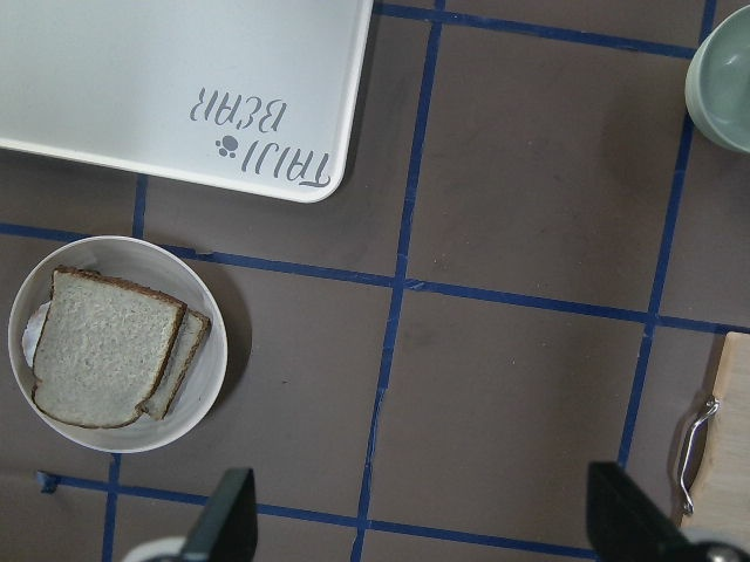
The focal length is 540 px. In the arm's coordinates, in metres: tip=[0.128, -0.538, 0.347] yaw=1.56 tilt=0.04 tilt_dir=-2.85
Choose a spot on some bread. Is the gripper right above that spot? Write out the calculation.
Bread: pixel (110, 328)
Where the gripper would land: (396, 323)
Gap right in the image ~ -0.252 m
Gap up in the image ~ 0.004 m
Image right, in the arm's axes = (cos(yaw), sin(yaw)) = (cos(1.56), sin(1.56)) = (0.011, 1.000)
Image up, in the arm's axes = (-sin(yaw), cos(yaw)) = (-1.000, 0.011)
Move = gap right * image right + gap up * image up = -0.252 * (0.011, 1.000) + 0.004 * (-1.000, 0.011) = (-0.007, -0.252) m
Target = tip + move = (0.128, -0.538) + (-0.007, -0.252) = (0.121, -0.790) m
Distance to move = sqrt((-0.007)**2 + (-0.252)**2) = 0.252 m
Lined up (within 0.02 m)? 0.252 >= 0.02, so no
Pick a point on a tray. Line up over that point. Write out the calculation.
Tray: pixel (223, 94)
Where the gripper would land: (396, 323)
Gap right in the image ~ -0.152 m
Gap up in the image ~ 0.210 m
Image right, in the arm's axes = (cos(yaw), sin(yaw)) = (cos(1.56), sin(1.56)) = (0.011, 1.000)
Image up, in the arm's axes = (-sin(yaw), cos(yaw)) = (-1.000, 0.011)
Move = gap right * image right + gap up * image up = -0.152 * (0.011, 1.000) + 0.210 * (-1.000, 0.011) = (-0.212, -0.150) m
Target = tip + move = (0.128, -0.538) + (-0.212, -0.150) = (-0.084, -0.688) m
Distance to move = sqrt((-0.212)**2 + (-0.150)**2) = 0.260 m
Lined up before the move (within 0.02 m)? 0.260 >= 0.02, so no
